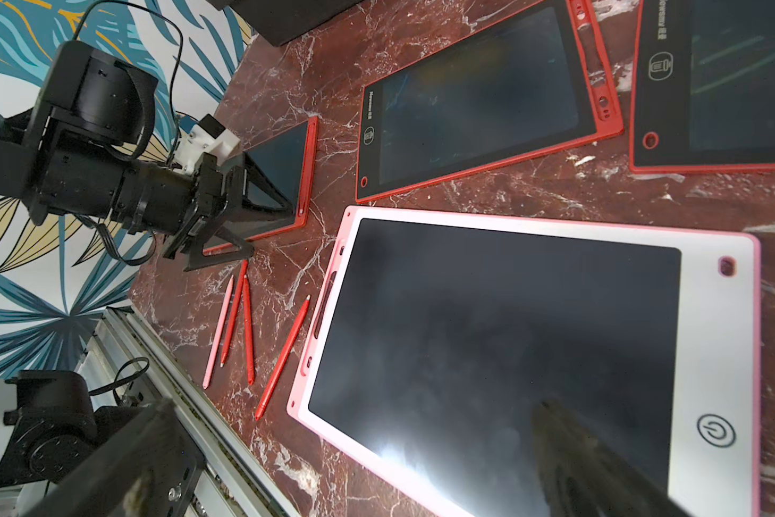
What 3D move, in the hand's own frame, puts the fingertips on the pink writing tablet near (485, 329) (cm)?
9.0 centimeters right; 9.0 centimeters down; 12.5 centimeters forward.
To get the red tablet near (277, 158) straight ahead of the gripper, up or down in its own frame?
Down.
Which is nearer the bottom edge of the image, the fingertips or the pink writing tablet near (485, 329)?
The fingertips.
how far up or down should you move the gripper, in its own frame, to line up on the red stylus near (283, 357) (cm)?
18.5 centimeters down.
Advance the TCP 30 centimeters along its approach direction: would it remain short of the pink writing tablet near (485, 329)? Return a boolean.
False
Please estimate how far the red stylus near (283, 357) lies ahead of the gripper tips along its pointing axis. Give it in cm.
18.9 centimeters.
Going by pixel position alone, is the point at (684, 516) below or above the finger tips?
Below.
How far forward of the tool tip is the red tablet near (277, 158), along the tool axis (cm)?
39.7 centimeters.
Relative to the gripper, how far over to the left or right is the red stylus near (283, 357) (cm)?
6.8 centimeters left.
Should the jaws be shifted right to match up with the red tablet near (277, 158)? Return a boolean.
False
